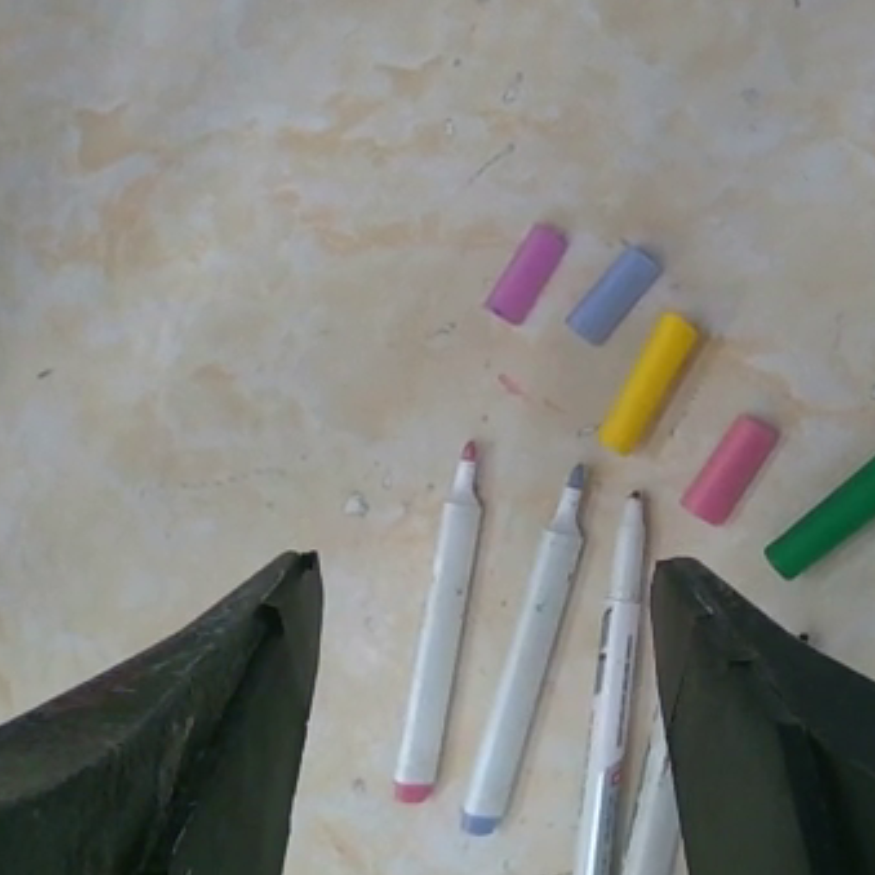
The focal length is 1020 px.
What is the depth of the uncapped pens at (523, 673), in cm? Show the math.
Physical size ≈ 11.2 cm
Edge pixels: (478, 834), (582, 466)
Apparent size = √((582 − 478)² + (834 − 466)²) = 382 px
Depth = focal length × physical size / apparent size = 1020 × 11.2 / 382 = 29.9 cm
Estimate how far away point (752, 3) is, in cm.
29.7
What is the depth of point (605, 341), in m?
0.304
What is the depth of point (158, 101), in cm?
40.1
